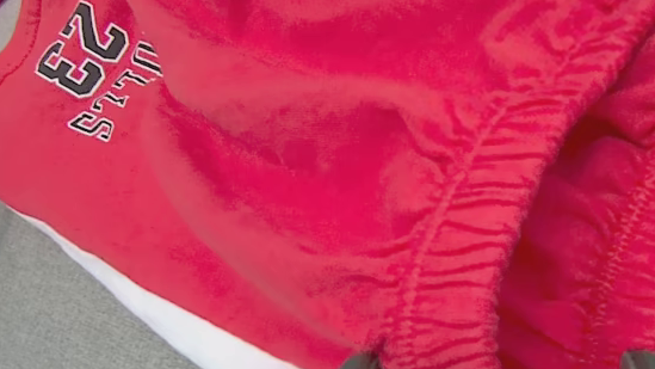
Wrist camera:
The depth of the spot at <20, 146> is 273 millimeters.
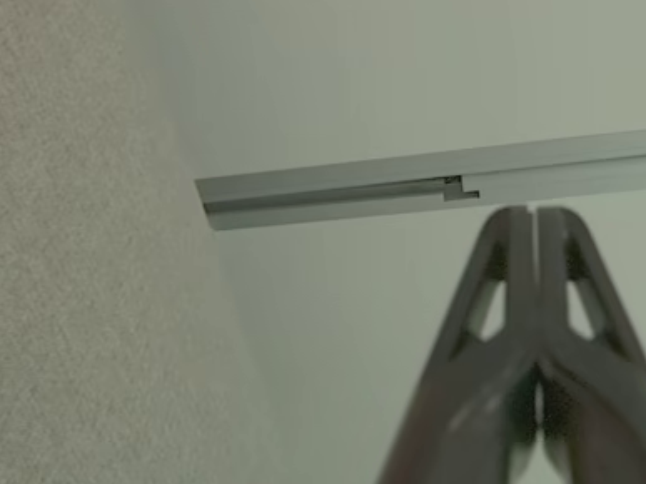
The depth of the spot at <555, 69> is 677 millimeters.
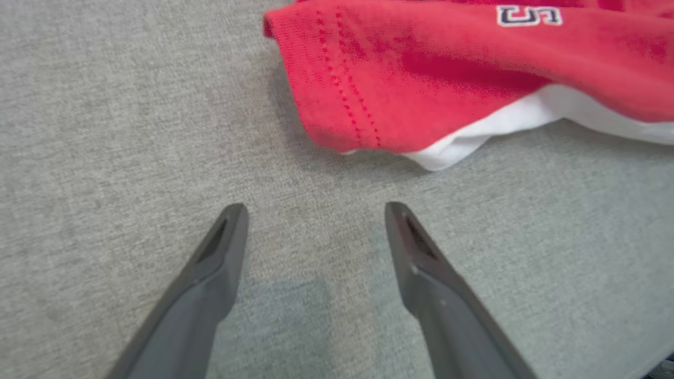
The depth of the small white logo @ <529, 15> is 110 millimeters.
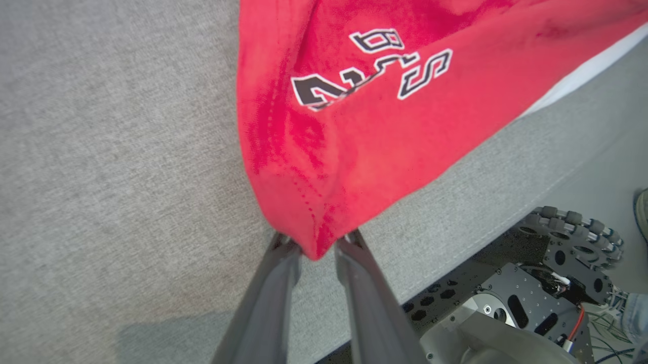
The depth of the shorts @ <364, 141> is 115 millimeters.
